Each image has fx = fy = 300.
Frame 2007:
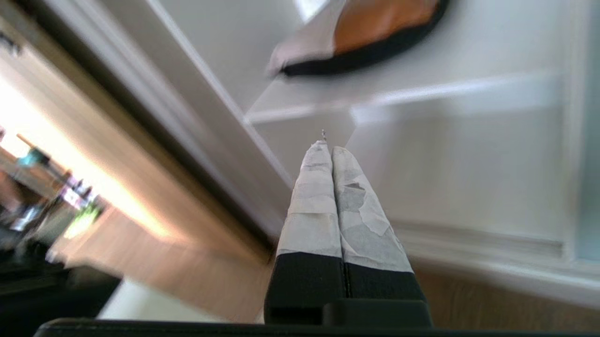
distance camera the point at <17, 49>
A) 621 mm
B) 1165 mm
A
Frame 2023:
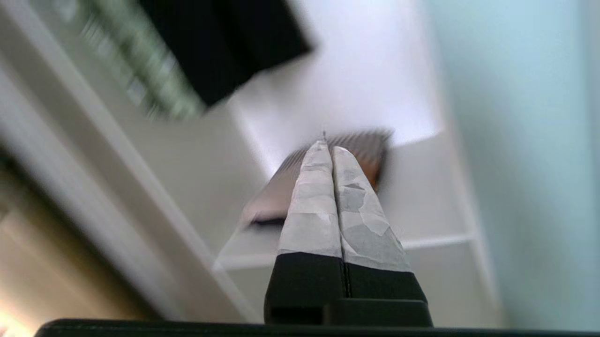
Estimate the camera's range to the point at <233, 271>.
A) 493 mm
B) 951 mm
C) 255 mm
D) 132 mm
B
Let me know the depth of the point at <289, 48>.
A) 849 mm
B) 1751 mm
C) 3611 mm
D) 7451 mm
A
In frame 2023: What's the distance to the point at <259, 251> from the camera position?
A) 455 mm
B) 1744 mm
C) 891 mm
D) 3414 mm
C
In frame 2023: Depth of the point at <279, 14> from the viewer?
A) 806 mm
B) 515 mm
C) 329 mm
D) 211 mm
A
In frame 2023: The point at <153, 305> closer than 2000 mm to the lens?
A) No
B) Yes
B
